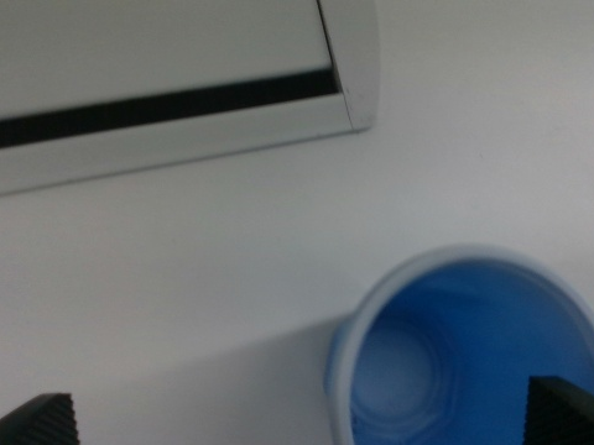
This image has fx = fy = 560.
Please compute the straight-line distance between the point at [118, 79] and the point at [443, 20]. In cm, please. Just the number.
12.3
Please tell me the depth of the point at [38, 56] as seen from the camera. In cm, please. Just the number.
19.6
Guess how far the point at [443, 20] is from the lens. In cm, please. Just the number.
21.5
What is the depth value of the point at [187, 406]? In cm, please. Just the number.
18.8
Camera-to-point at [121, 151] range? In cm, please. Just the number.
19.5
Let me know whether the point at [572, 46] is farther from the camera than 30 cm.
no
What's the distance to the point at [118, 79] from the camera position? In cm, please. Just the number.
19.8
